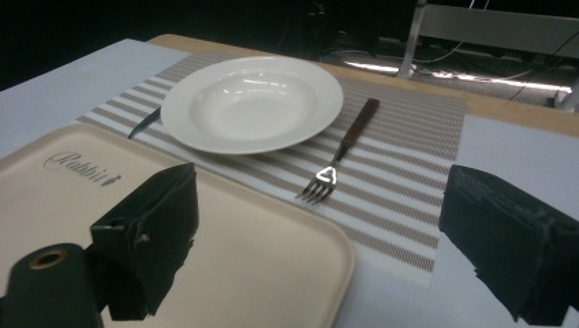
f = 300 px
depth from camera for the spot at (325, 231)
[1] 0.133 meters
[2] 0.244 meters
[2] 0.244 meters
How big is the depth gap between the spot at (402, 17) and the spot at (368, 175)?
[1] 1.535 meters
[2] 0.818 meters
[1] 1.535 meters
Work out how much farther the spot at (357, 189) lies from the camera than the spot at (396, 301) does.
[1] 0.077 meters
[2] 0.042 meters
[1] 0.077 meters
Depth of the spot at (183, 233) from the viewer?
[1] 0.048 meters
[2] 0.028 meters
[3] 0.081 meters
[3] 0.081 meters
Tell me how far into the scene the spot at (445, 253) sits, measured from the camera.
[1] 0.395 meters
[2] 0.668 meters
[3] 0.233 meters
[3] 0.233 meters
